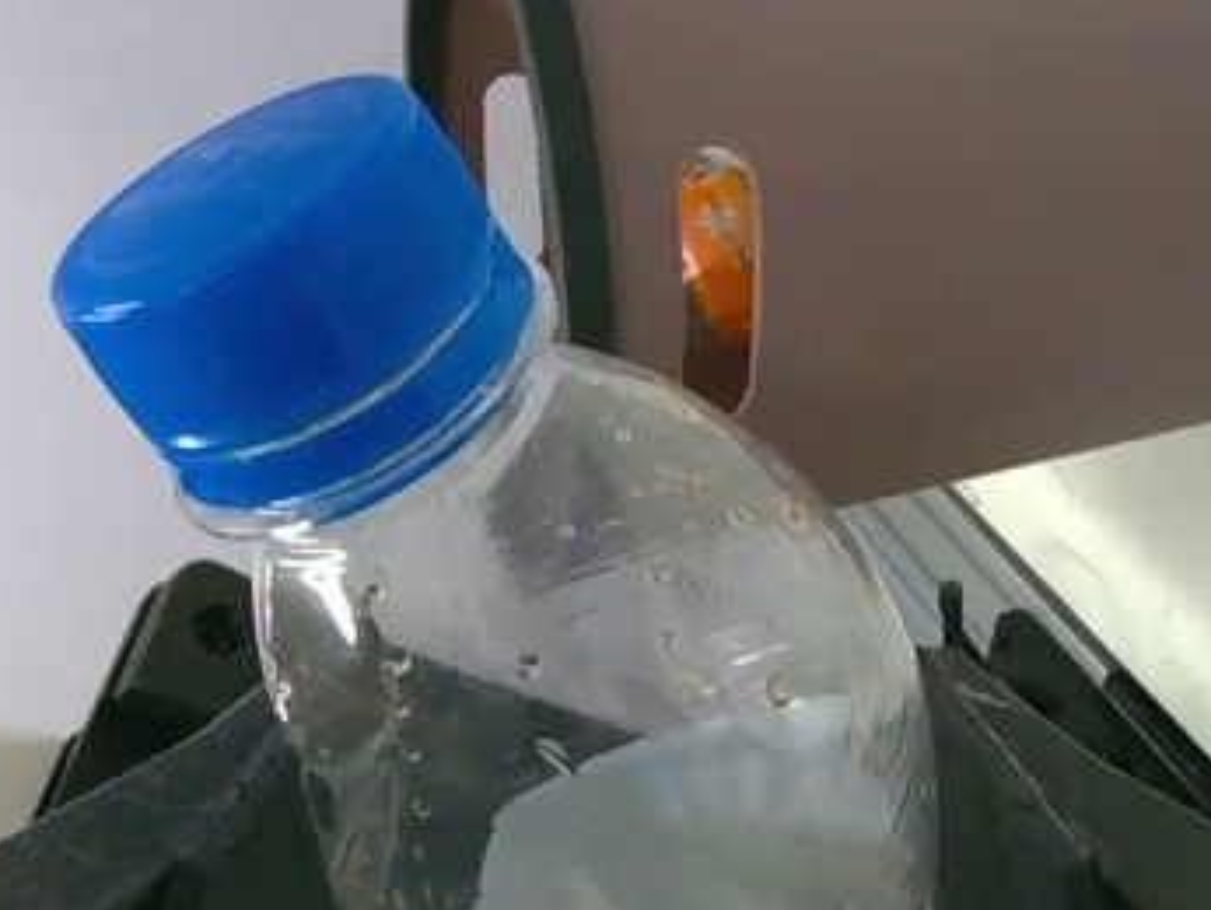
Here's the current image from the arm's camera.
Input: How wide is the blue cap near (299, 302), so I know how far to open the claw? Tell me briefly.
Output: The blue cap near (299, 302) is approximately 3.1 centimeters in width.
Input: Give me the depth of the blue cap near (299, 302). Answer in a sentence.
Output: By my estimate, the blue cap near (299, 302) is 9.7 centimeters from the camera.
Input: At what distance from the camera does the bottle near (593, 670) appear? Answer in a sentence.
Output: From the viewpoint of this photo, the bottle near (593, 670) is 11.2 centimeters away.
